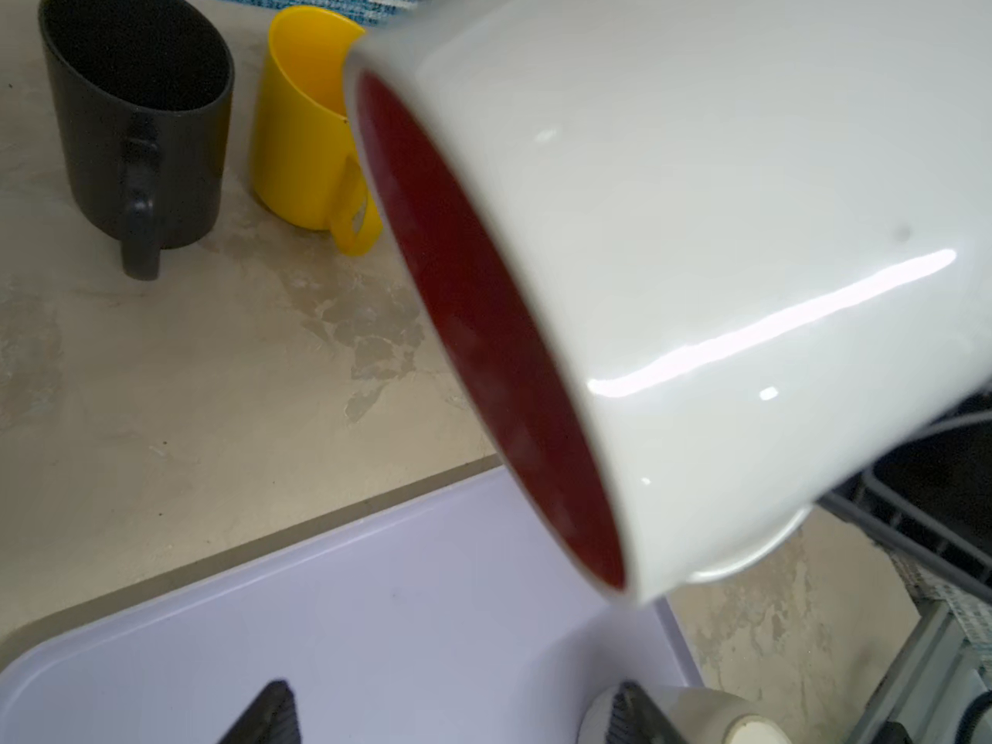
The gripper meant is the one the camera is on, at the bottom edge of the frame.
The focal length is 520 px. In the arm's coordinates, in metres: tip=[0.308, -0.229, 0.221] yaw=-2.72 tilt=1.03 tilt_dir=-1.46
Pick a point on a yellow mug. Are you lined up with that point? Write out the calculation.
Yellow mug: pixel (310, 188)
Going straight down, the gripper lands at: (267, 715)
Offset right in the image ~ -0.024 m, ignoring height (the point only appears right of the landing spot because of the viewpoint)
Offset up in the image ~ 0.274 m
Image right, in the arm's axes = (cos(yaw), sin(yaw)) = (cos(-2.72), sin(-2.72)) = (-0.912, -0.409)
Image up, in the arm's axes = (-sin(yaw), cos(yaw)) = (0.409, -0.912)
Move = offset right * image right + offset up * image up = -0.024 * (-0.912, -0.409) + 0.274 * (0.409, -0.912) = (0.134, -0.240) m
Goal = tip + move = (0.308, -0.229) + (0.134, -0.240) = (0.442, -0.469) m
Distance to move = sqrt(0.134**2 + (-0.240)**2) = 0.275 m
Lined up (within 0.02 m)? 0.275 >= 0.02, so no
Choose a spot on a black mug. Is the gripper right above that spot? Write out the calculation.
Black mug: pixel (140, 69)
Going straight down, the gripper lands at: (267, 715)
Offset right in the image ~ -0.123 m
Offset up in the image ~ 0.296 m
Image right, in the arm's axes = (cos(yaw), sin(yaw)) = (cos(-2.72), sin(-2.72)) = (-0.912, -0.409)
Image up, in the arm's axes = (-sin(yaw), cos(yaw)) = (0.409, -0.912)
Move = offset right * image right + offset up * image up = -0.123 * (-0.912, -0.409) + 0.296 * (0.409, -0.912) = (0.233, -0.220) m
Goal = tip + move = (0.308, -0.229) + (0.233, -0.220) = (0.541, -0.449) m
Distance to move = sqrt(0.233**2 + (-0.220)**2) = 0.320 m
Lined up (within 0.02 m)? 0.320 >= 0.02, so no
